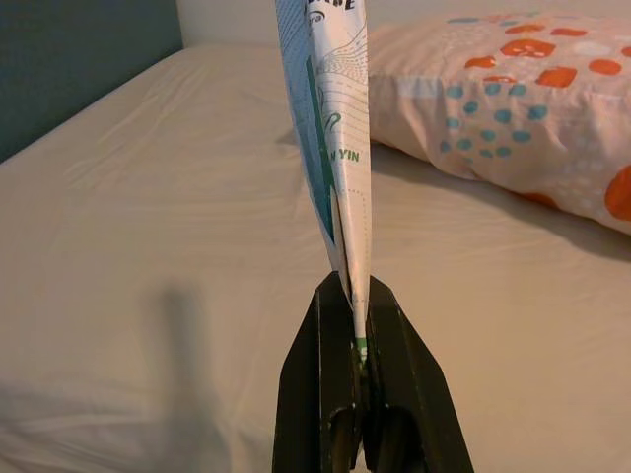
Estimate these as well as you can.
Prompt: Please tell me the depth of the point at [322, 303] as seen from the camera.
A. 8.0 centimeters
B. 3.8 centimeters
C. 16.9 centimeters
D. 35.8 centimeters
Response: A.

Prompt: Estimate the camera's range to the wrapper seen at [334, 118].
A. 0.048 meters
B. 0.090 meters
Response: B.

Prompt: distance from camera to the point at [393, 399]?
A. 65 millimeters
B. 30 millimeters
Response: A.

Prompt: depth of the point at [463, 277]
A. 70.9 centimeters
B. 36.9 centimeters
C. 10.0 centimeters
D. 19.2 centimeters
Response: B.

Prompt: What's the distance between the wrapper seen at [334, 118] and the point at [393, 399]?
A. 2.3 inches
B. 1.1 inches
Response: A.

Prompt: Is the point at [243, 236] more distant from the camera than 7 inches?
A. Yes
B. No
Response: A.

